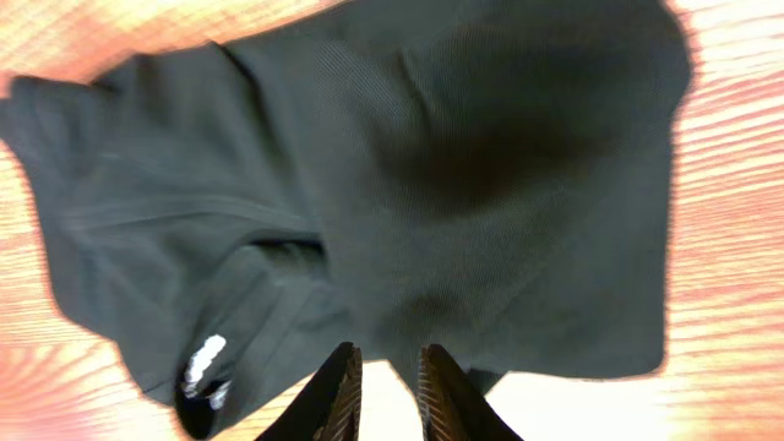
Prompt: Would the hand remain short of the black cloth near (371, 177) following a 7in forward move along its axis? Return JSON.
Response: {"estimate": false}

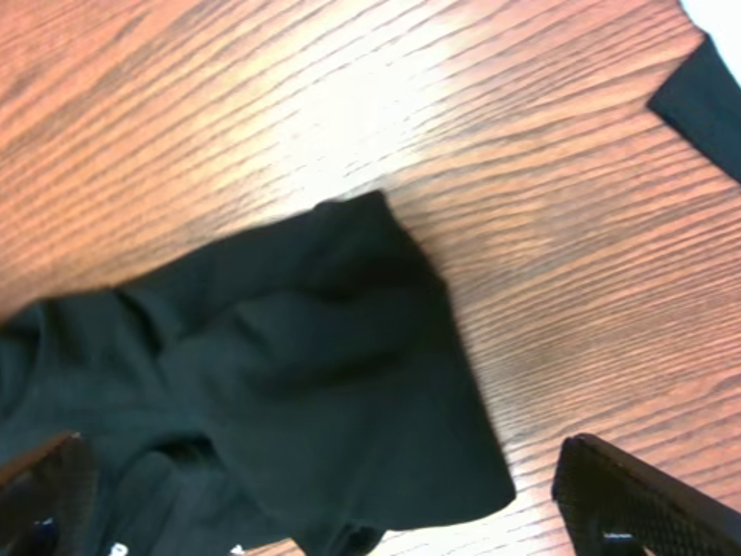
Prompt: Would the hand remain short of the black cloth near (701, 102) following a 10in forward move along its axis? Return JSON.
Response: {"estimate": false}

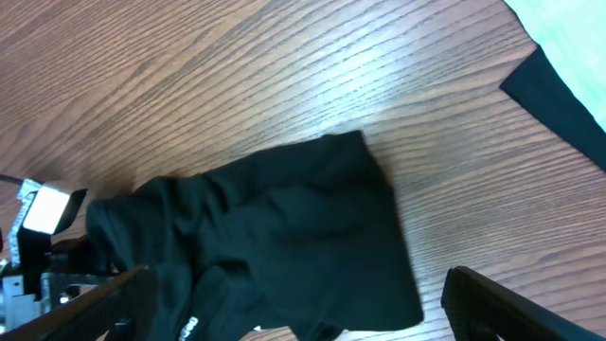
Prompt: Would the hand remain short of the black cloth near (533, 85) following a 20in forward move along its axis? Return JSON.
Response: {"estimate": false}

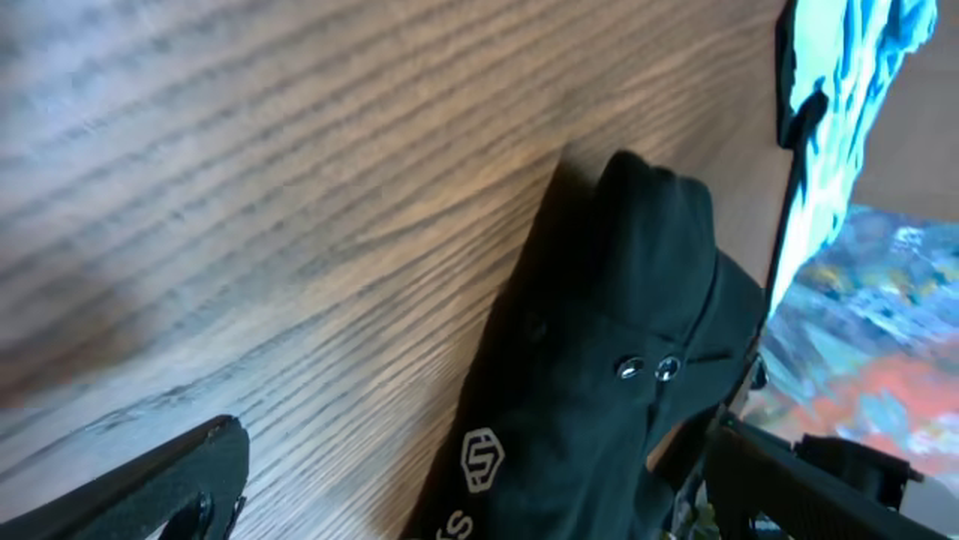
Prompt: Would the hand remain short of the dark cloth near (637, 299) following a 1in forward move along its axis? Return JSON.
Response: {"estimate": true}

